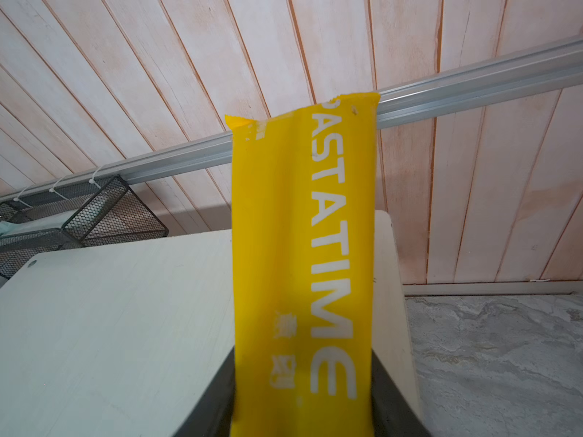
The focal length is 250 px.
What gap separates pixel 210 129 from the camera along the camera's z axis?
0.369 m

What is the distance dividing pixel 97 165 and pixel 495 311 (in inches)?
29.73

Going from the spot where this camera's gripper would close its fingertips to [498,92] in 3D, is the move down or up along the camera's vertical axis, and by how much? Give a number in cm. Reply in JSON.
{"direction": "up", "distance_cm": 16.4}

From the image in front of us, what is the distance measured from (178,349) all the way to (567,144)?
0.463 meters

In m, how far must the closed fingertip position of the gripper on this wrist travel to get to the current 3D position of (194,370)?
0.106

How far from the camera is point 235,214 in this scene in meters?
0.084

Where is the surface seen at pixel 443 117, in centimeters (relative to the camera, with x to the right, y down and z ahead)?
(18.7, -11.6, 29.4)

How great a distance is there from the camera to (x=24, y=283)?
0.325m

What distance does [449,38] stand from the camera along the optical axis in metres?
0.243

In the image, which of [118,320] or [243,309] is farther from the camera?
[118,320]

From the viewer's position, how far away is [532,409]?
338mm

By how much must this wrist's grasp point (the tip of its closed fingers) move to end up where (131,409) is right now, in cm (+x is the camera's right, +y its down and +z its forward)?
(-10.4, 6.8, 6.7)

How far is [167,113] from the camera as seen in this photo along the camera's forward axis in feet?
1.189

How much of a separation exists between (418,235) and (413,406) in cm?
36.1

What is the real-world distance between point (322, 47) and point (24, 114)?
49.2 centimetres

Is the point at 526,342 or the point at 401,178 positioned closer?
the point at 401,178

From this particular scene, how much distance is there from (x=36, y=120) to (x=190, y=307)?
0.458 metres

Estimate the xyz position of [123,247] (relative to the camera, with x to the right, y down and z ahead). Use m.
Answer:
(-0.202, 0.033, 0.298)

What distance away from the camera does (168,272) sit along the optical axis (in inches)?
9.45

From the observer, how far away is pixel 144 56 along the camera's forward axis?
12.33 inches

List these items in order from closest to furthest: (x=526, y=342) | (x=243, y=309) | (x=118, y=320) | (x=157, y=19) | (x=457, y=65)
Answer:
(x=243, y=309)
(x=118, y=320)
(x=457, y=65)
(x=157, y=19)
(x=526, y=342)

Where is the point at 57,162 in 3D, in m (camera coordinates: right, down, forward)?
(-0.440, -0.100, 0.465)

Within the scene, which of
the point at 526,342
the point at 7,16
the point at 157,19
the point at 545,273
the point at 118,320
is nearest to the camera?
the point at 118,320

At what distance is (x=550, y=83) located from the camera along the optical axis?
219mm

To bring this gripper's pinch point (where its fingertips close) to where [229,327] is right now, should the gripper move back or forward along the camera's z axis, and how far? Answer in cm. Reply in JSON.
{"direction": "forward", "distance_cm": 8.3}

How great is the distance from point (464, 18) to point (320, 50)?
0.142 m

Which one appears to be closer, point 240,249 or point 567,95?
point 240,249
